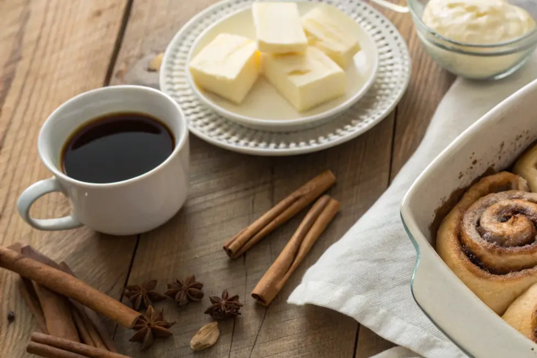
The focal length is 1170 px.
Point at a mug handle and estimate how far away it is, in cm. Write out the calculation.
Location: (35, 196)
Opposite edges: (26, 189), (65, 228)
Apparent span = √((65 − 26)² + (228 − 189)²) = 55 px
True span ≈ 2.7 cm
Depth = focal length × true span ÷ apparent span = 1170 × 2.7 ÷ 55 = 57.4 cm
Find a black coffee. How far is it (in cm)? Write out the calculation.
Location: (116, 148)
Opposite edges: (61, 161), (172, 135)
Apparent span = √((172 − 61)² + (161 − 135)²) = 114 px
True span ≈ 5.8 cm
Depth = focal length × true span ÷ apparent span = 1170 × 5.8 ÷ 114 = 59.5 cm
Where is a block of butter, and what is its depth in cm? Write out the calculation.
Location: (304, 77)
Opposite edges: (261, 66), (345, 88)
Apparent span = √((345 − 261)² + (88 − 66)²) = 87 px
True span ≈ 4.8 cm
Depth = focal length × true span ÷ apparent span = 1170 × 4.8 ÷ 87 = 64.6 cm
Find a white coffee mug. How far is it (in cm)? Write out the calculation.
Location: (118, 196)
Opposite edges: (25, 220), (184, 120)
Apparent span = √((184 − 25)² + (220 − 120)²) = 188 px
True span ≈ 9.4 cm
Depth = focal length × true span ÷ apparent span = 1170 × 9.4 ÷ 188 = 58.5 cm
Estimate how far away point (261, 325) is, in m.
0.58
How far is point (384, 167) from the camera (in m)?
0.65
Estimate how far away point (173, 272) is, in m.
0.59
